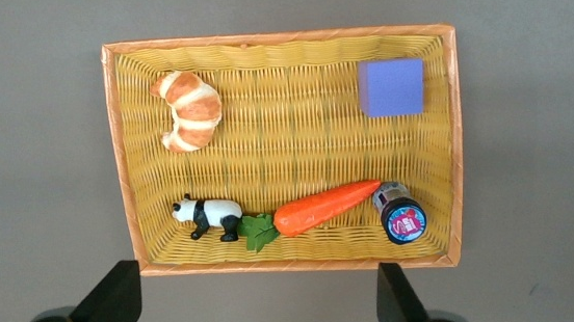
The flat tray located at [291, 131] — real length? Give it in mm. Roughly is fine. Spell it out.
Three hundred ninety-eight millimetres.
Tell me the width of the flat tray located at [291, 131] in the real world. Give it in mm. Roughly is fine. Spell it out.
Two hundred seventy-eight millimetres.
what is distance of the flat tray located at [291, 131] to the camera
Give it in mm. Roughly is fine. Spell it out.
Five hundred nineteen millimetres.
